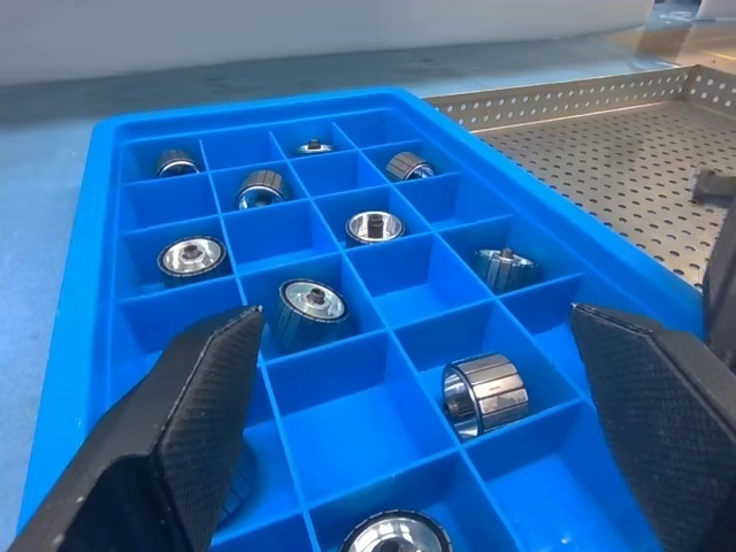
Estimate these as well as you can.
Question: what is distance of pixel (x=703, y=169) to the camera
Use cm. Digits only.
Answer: 40.2

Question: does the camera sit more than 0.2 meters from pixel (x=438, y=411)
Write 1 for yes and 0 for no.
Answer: 0

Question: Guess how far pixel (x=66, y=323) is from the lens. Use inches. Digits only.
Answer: 6.3

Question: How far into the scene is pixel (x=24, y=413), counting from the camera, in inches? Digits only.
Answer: 7.6

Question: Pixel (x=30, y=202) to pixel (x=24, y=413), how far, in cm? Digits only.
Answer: 21.7

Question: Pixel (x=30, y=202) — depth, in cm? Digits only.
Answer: 34.1

